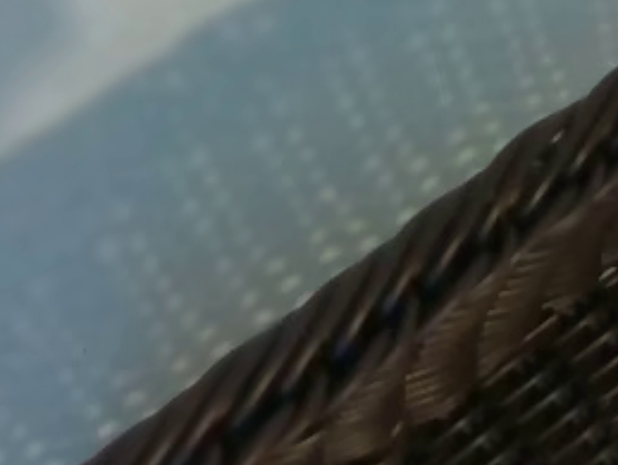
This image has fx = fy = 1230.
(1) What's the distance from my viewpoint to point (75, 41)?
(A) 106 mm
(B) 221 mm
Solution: (B) 221 mm
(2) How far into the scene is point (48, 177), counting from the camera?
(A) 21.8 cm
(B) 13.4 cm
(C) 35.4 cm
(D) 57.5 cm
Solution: (A) 21.8 cm
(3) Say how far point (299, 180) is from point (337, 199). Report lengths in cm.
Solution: 0.8 cm
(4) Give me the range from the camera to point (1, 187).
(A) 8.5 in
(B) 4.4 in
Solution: (A) 8.5 in
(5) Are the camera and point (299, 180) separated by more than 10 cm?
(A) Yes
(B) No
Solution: (A) Yes
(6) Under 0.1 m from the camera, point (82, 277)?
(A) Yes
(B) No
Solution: (B) No
